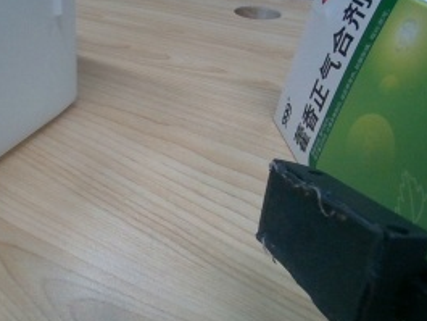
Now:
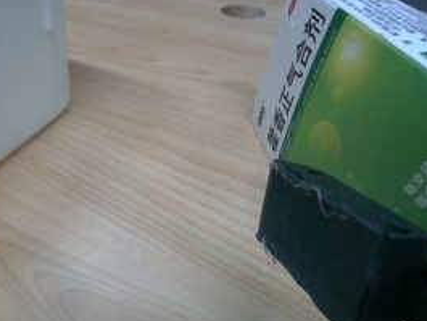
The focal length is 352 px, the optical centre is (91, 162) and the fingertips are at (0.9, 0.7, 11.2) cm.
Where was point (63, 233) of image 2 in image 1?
[73, 235]
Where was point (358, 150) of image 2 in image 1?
[418, 145]
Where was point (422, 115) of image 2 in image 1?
out of view
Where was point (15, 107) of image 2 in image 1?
[20, 97]
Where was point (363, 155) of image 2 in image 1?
[426, 150]
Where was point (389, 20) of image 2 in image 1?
out of view
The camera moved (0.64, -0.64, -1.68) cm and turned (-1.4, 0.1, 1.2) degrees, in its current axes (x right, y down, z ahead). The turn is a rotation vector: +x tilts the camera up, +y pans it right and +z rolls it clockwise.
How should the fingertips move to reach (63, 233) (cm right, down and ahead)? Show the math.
Same point in image 1: (73, 235)
Lens distortion: small
With the camera's turn undone = (73, 235) rotated by (1.4, -0.1, -1.2) degrees = (74, 226)
Parallax in x = 74 - 63 = 11 px
Pixels from centre = 74 - 91 = -17 px
Depth = (focal length · move right - pixels from centre · move ahead) / parallax = (352 · 0.64 - (-17) · (-1.68)) / 11 = (225.28 - 28.56) / 11 = 196.72 / 11 = 17.9 cm
Right of the camera = (x - centre x) · depth / focal length = (63 - 91) · 17.9 / 352 = -1.4 cm
Down from the camera = (y - centre y) · depth / focal length = (233 - 162) · 17.9 / 352 = 3.6 cm
From the fingertips = (right, down, depth) - fingertips = (-1.4, 3.6, 17.9) - (0.9, 0.7, 11.2) = (-2.3, 2.9, 6.7) cm
Is that point where the fingertips would close? no
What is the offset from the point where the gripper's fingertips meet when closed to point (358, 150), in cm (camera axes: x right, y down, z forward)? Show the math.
Same point in image 1: (418, 145)
Lens distortion: small
With the camera's turn undone = (418, 145) rotated by (1.4, -0.1, -1.2) degrees = (417, 130)
Parallax in x = 417 - 358 = 59 px
Pixels from centre = 417 - 91 = 326 px
Depth = (focal length · move right - pixels from centre · move ahead) / parallax = (352 · 0.64 - 326 · (-1.68)) / 59 = (225.28 - (-547.68)) / 59 = 772.96 / 59 = 13.1 cm
Right of the camera ≈ 10.1 cm
Down from the camera ≈ -0.4 cm
From the fingertips = (right, down, depth) - fingertips = (10.1, -0.4, 13.1) - (0.9, 0.7, 11.2) = (9.2, -1.1, 1.9) cm
Is that point where the fingertips would close? no
